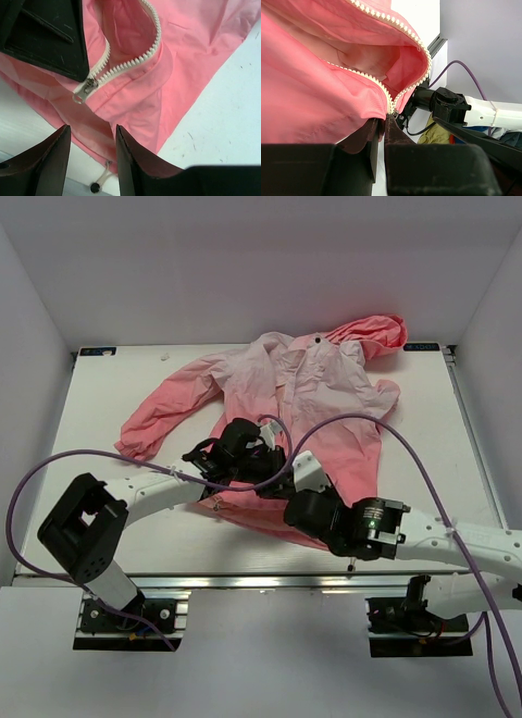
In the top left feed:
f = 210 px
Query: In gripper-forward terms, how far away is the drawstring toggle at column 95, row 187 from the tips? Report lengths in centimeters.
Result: 1.9 centimeters.
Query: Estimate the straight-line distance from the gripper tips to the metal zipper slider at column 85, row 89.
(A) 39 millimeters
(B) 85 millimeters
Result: (A)
